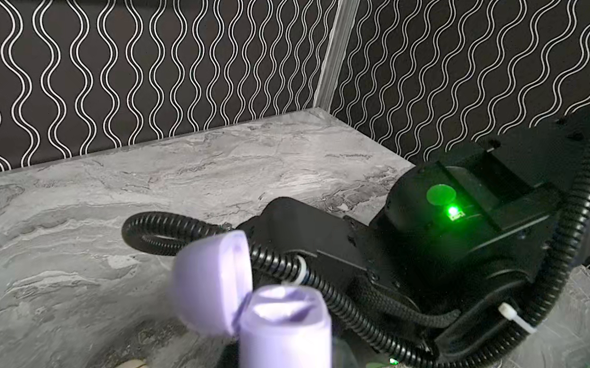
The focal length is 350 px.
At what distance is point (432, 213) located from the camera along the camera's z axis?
0.198m

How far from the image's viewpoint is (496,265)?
17.4cm

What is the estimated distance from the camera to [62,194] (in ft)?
1.584

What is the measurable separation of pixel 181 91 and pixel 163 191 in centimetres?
23.1

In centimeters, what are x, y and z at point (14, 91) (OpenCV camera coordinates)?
(-39.8, -12.4, 48.3)

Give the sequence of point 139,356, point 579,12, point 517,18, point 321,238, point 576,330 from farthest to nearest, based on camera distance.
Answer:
point 517,18 → point 579,12 → point 576,330 → point 139,356 → point 321,238

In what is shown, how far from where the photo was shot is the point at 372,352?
20.6 cm

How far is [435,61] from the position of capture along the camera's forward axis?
784mm

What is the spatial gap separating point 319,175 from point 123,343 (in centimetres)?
43.7

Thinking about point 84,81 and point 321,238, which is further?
point 84,81

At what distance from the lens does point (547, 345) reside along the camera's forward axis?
483mm

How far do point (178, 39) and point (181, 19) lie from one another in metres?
0.034

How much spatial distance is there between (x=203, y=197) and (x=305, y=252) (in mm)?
413

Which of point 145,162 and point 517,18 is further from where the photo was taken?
point 517,18

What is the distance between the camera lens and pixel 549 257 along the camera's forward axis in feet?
0.551

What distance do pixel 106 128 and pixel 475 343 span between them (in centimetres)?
61.8

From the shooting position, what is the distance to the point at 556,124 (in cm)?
20.4

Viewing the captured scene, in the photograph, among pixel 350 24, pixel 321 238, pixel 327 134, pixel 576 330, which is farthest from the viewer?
pixel 350 24

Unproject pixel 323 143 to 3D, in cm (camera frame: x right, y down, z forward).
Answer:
(6.3, -9.0, 80.1)

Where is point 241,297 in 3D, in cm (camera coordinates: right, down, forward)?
(-1.2, 2.4, 8.1)

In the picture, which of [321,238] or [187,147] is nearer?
[321,238]

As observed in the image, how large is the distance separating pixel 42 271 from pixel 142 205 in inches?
5.67

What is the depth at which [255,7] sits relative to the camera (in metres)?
0.710
